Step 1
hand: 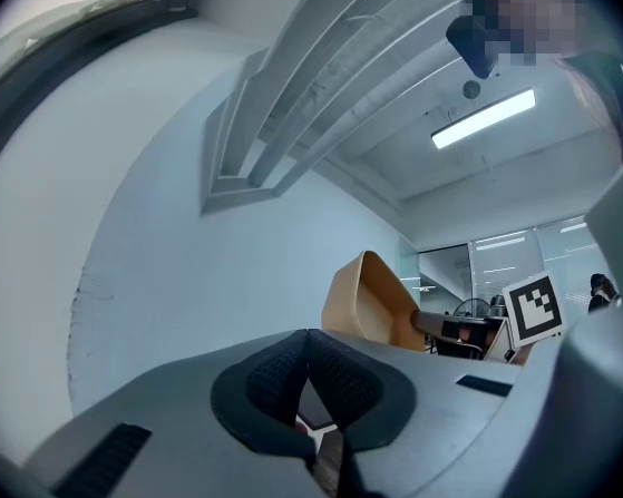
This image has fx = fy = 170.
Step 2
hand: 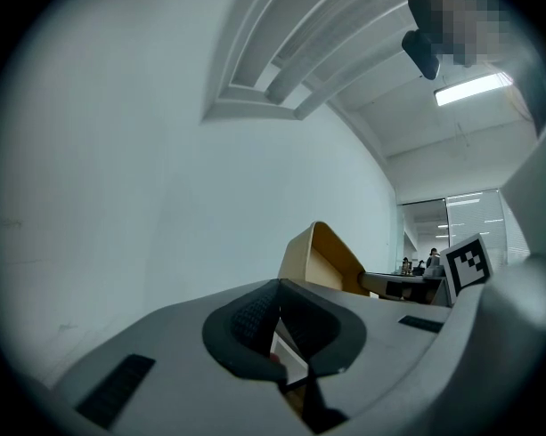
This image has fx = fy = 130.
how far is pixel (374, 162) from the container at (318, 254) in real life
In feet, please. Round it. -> 7 ft
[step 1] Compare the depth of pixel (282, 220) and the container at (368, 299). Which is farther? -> pixel (282, 220)
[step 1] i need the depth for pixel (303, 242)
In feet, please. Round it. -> 5 ft
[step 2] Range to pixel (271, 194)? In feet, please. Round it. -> 2 ft
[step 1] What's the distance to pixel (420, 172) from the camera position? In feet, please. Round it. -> 9 ft
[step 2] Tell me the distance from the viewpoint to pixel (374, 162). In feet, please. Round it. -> 5 ft
